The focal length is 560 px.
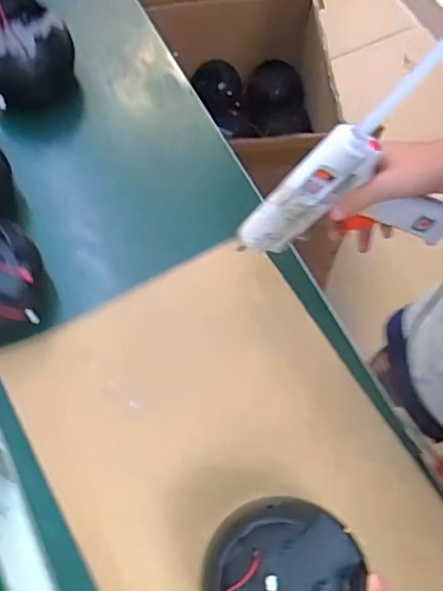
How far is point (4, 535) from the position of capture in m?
0.56

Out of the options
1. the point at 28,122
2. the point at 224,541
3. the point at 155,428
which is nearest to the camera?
the point at 224,541

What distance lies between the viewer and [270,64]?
143.7cm

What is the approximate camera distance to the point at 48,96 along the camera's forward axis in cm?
76.1

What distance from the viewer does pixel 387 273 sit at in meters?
0.85

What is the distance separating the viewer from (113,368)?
0.61 metres

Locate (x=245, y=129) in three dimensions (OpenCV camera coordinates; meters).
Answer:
(0.056, -0.387, 1.359)

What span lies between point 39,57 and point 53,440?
481mm

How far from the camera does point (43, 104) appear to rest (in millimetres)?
764

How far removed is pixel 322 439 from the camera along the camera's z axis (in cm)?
59.0

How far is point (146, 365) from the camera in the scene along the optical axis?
2.009 ft

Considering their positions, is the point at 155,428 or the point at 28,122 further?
the point at 28,122

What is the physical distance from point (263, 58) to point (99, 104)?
771mm

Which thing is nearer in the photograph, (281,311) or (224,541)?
(224,541)

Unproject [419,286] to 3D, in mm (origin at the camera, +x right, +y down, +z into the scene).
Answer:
(295, -11, 848)

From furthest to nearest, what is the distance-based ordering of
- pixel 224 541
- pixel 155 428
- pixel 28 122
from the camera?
1. pixel 28 122
2. pixel 155 428
3. pixel 224 541

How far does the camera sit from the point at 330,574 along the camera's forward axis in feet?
1.36

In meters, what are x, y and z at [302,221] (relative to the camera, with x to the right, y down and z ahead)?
(0.081, -0.072, 0.574)

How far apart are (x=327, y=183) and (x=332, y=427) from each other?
9.93 inches

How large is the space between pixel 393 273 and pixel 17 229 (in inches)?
21.09

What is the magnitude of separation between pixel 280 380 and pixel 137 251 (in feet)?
0.94

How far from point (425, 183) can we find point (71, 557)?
1.602ft
